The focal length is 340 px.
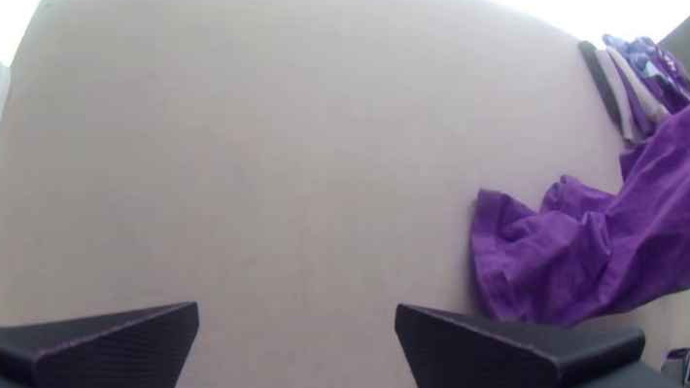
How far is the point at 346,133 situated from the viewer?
0.269m

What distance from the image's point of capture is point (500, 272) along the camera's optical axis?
10.37 inches

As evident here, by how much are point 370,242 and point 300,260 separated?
2.10 inches

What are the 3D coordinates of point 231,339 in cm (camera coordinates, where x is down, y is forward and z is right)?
(9.4, 19.3, -7.2)

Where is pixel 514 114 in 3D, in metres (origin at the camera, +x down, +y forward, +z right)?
(-0.095, 0.346, 0.198)

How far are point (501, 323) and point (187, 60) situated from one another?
0.960 ft

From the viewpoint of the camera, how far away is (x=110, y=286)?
179mm

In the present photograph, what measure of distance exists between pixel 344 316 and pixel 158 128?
19.7 cm

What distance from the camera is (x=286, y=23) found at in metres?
0.296

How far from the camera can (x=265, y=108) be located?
25.7cm

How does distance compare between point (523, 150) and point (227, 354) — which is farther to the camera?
point (523, 150)

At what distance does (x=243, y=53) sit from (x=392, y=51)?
147 mm

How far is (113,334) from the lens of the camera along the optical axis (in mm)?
53

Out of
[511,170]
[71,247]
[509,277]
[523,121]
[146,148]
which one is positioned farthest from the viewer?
[523,121]

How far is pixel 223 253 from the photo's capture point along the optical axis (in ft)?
0.691

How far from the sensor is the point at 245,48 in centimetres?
27.3

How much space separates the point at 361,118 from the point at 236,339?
19.7 centimetres

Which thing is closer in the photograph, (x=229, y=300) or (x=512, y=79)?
(x=229, y=300)

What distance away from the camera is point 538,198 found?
1.028 feet

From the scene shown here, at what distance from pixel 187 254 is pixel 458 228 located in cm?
21.1

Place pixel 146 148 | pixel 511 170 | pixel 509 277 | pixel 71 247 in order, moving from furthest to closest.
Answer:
pixel 511 170 > pixel 509 277 > pixel 146 148 > pixel 71 247

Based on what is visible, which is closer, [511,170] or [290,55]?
[290,55]

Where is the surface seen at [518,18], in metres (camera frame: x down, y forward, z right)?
(-0.294, 0.451, 0.298)
